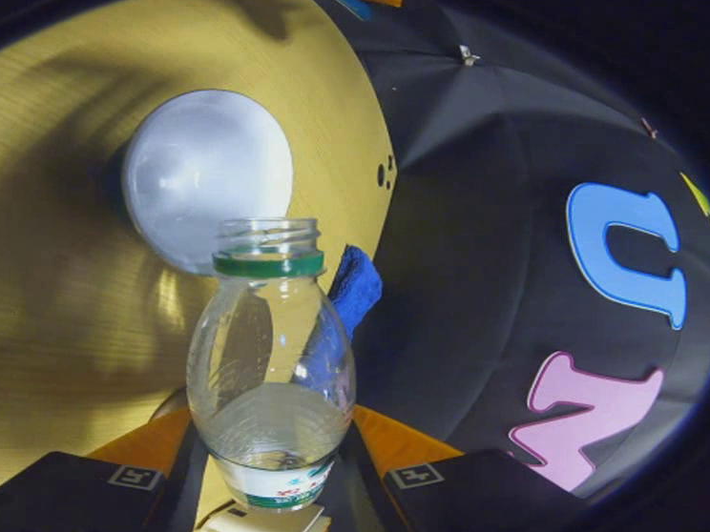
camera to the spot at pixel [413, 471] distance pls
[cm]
6.9 centimeters.
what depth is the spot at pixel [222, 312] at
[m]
0.084 meters.
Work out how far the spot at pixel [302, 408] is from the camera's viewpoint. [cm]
8.5 centimeters.
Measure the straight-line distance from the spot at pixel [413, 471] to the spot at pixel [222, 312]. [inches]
3.5 inches.
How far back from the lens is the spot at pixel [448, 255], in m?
0.516 meters.
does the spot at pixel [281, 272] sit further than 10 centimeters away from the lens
Nope.
